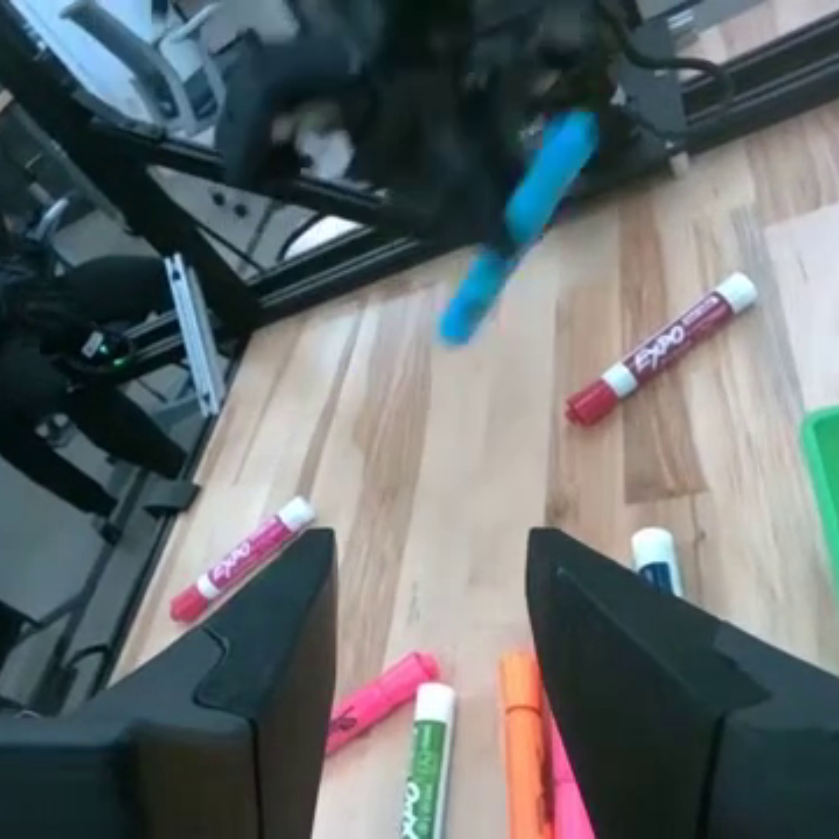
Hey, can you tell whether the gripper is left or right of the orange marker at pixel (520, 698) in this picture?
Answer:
left
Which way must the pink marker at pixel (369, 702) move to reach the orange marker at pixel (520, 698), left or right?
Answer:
right
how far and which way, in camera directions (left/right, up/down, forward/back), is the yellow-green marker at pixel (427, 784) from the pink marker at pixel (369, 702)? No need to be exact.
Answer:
0.02 m right / 0.02 m down / 0.05 m back
